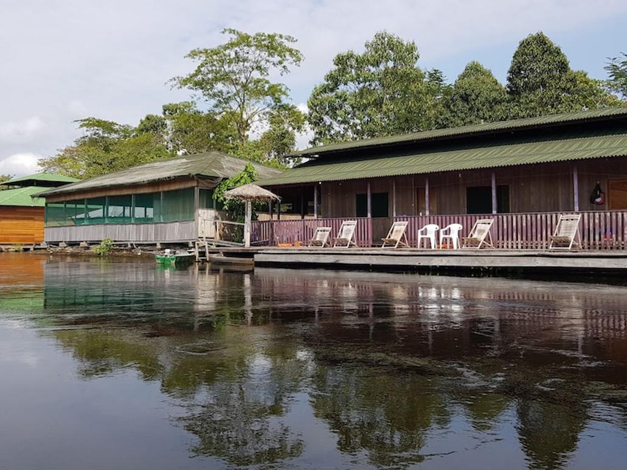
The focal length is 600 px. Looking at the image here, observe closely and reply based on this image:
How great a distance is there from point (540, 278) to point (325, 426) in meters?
13.1

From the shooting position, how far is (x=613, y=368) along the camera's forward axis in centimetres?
552

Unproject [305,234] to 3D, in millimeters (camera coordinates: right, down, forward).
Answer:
(-301, -11, 21532)

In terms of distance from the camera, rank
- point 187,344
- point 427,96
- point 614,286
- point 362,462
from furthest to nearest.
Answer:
point 427,96
point 614,286
point 187,344
point 362,462

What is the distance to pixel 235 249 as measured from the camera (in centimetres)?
2220

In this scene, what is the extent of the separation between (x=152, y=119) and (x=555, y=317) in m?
53.7

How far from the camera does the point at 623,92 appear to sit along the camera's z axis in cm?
4409

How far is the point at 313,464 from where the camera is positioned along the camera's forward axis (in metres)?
3.35

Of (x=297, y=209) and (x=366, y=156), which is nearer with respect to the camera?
(x=366, y=156)

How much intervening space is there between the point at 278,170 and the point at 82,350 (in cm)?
2653

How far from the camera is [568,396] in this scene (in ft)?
15.1

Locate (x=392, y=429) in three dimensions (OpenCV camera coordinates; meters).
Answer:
(0.51, 1.26, 3.89)

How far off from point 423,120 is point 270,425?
36195mm

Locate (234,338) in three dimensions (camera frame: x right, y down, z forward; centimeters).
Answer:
(-93, 123, 708)

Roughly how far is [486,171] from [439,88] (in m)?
26.9

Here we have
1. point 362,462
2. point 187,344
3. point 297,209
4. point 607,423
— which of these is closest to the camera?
point 362,462

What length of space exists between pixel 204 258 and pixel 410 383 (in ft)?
65.3

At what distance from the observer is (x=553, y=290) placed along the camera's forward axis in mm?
12478

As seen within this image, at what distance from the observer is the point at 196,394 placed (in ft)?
15.4

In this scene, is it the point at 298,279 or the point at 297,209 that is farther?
the point at 297,209

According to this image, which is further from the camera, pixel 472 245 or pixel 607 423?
pixel 472 245

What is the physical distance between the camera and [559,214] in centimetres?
1632

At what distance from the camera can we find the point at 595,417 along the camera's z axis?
4127mm
